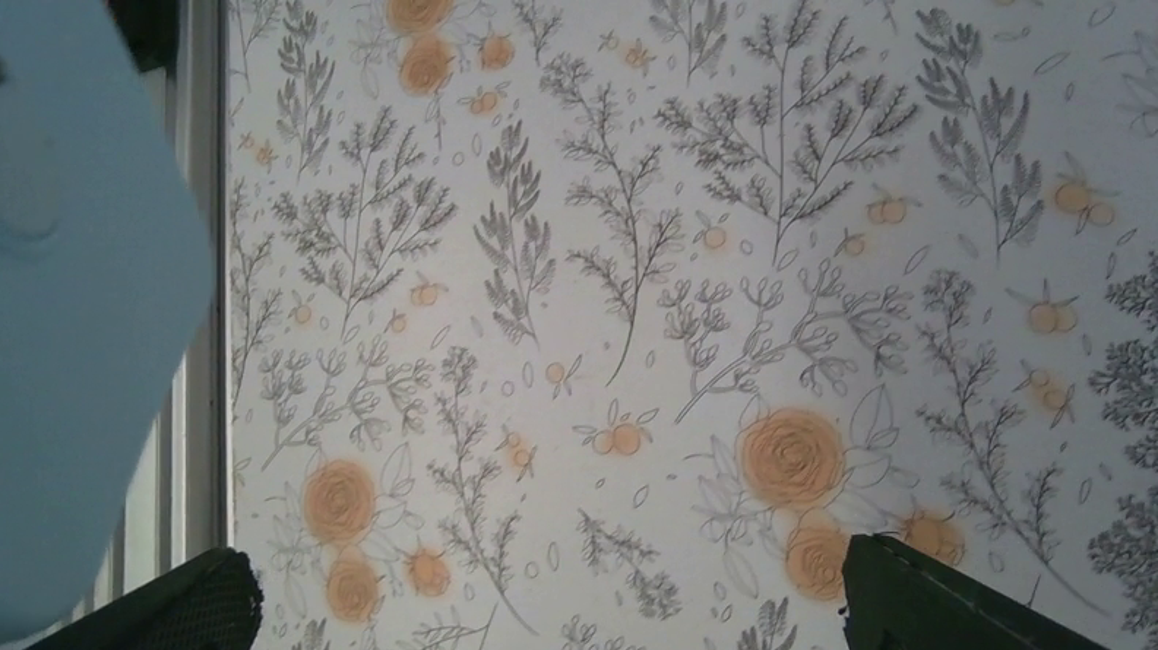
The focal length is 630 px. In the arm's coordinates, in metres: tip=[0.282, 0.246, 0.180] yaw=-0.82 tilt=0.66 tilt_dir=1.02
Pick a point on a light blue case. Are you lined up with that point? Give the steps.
Light blue case: at (66, 284)
Where the gripper would land if lowered straight down: (644, 514)
Error right in the image ≈ -0.047 m
Error up in the image ≈ 0.037 m
Image right, in the arm's axes = (cos(yaw), sin(yaw)) = (cos(-0.82), sin(-0.82)) = (0.682, -0.731)
Image up, in the arm's axes = (-sin(yaw), cos(yaw)) = (0.731, 0.682)
Move = error right × image right + error up × image up = -0.047 × (0.682, -0.731) + 0.037 × (0.731, 0.682) = (-0.005, 0.060) m
Target = tip + move = (0.282, 0.246) + (-0.005, 0.060) = (0.277, 0.306) m
Distance to move = √((-0.005)² + 0.060²) = 0.060 m
Lined up (within 0.02 m)? 0.060 ≥ 0.02, so no
